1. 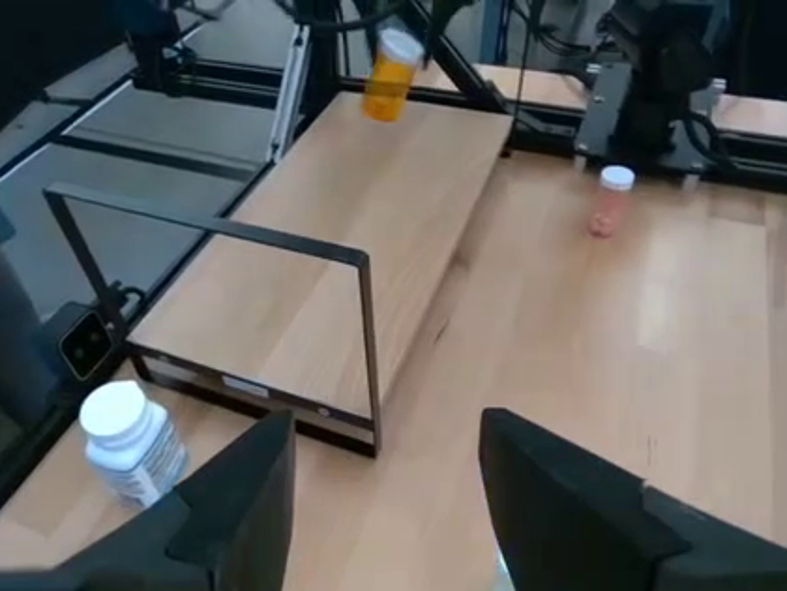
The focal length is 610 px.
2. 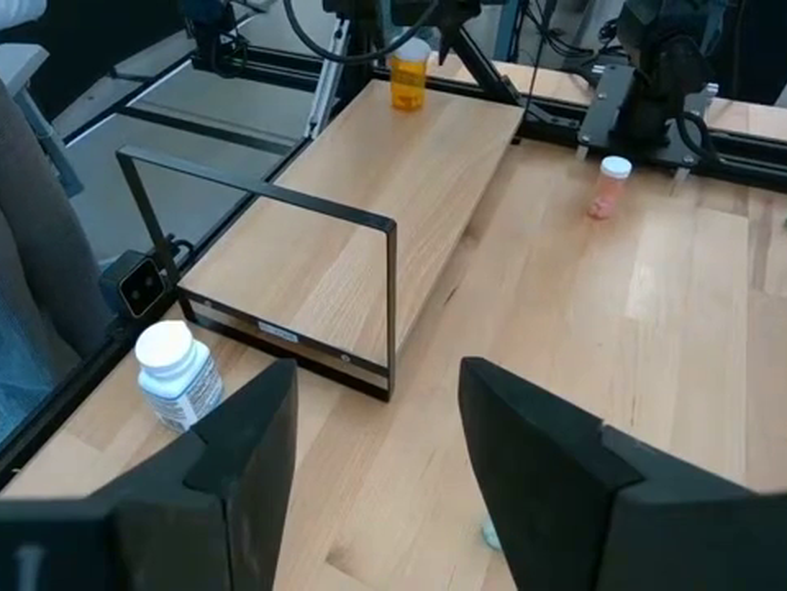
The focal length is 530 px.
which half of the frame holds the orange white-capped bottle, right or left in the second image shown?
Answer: right
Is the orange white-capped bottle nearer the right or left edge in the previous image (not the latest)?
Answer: right
